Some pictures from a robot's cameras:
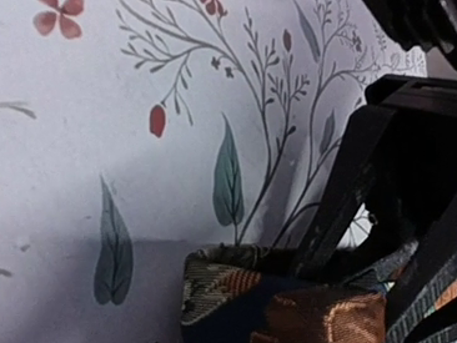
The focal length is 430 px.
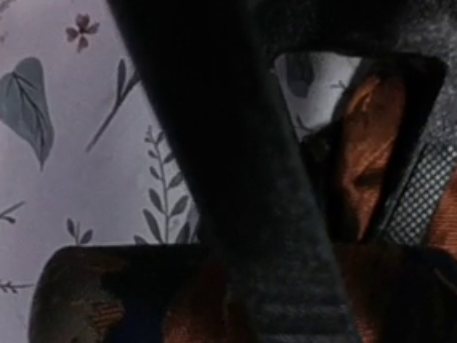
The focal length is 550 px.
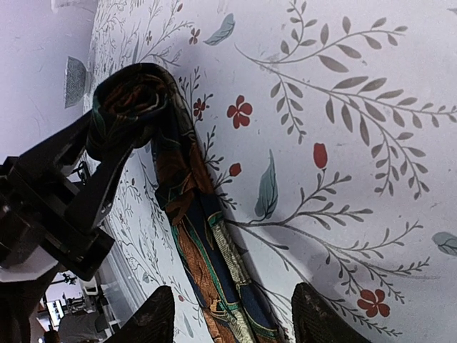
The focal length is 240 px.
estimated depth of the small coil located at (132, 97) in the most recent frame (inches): 5.6
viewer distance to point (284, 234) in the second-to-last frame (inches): 1.9
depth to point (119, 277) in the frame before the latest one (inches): 3.1
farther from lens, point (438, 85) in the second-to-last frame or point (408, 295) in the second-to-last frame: point (438, 85) in the second-to-last frame
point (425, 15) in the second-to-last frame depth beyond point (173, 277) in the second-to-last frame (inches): 1.0
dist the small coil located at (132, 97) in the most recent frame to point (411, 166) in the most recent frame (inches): 6.0
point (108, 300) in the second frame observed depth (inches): 3.0
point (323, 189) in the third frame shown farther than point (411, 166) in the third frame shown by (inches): 1.0
